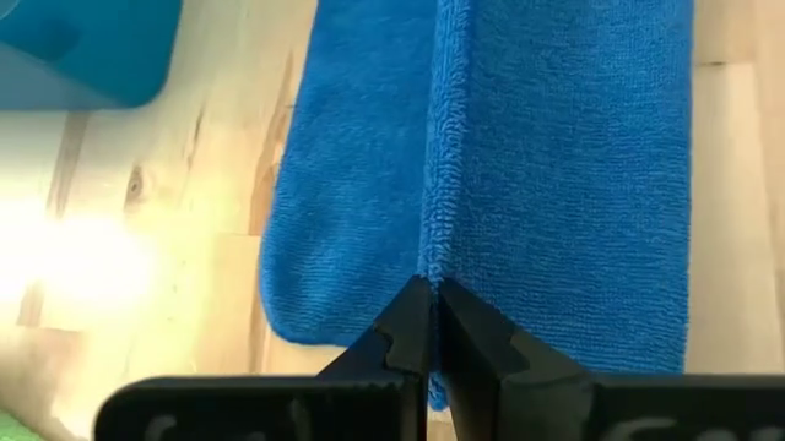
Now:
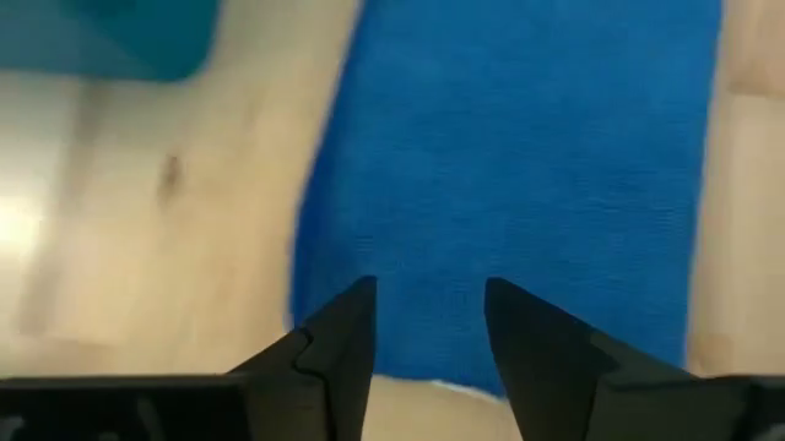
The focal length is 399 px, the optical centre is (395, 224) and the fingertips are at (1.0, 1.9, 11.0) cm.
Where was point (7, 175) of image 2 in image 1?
[10, 193]
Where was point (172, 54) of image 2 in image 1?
[130, 83]
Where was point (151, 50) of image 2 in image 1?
[108, 81]
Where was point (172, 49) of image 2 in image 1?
[128, 79]
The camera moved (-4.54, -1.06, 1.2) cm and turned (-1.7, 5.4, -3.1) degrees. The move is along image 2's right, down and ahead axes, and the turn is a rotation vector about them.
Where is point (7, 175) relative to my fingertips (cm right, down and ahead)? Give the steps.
Same point in image 1: (10, 193)
Lens distortion: small
Without the rotation = (10, 193) rotated by (1.7, -5.4, 3.1) degrees = (-69, 153)
Parallax in x = -69 − 7 = -76 px
Pixels from centre = -69 − 395 = -464 px
Depth = (focal length × move right − pixels from centre × move ahead) ÷ parallax = (399 × (-4.54) − (-464) × 1.2) ÷ (-76) = (-1811.46 − (-556.8)) ÷ (-76) = -1254.66 ÷ (-76) = 16.5 cm
Right of the camera ≈ -16.3 cm
Down from the camera ≈ -2.0 cm
Offset = (right, down, depth) − fingertips = (-16.3, -2.0, 16.5) − (1.0, 1.9, 11.0) = (-17.3, -3.9, 5.5) cm
Between the fingers? no
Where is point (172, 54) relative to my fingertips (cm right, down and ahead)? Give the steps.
Same point in image 1: (130, 83)
Lens distortion: small
Without the rotation = (130, 83) rotated by (1.7, -5.4, 3.1) degrees = (78, 42)
Parallax in x = 78 − 172 = -94 px
Pixels from centre = 78 − 395 = -317 px
Depth = (focal length × move right − pixels from centre × move ahead) ÷ parallax = (399 × (-4.54) − (-317) × 1.2) ÷ (-94) = (-1811.46 − (-380.4)) ÷ (-94) = -1431.06 ÷ (-94) = 15.2 cm
Right of the camera ≈ -8.6 cm
Down from the camera ≈ -6.6 cm
Offset = (right, down, depth) − fingertips = (-8.6, -6.6, 15.2) − (1.0, 1.9, 11.0) = (-9.6, -8.5, 4.2) cm
Between the fingers? no
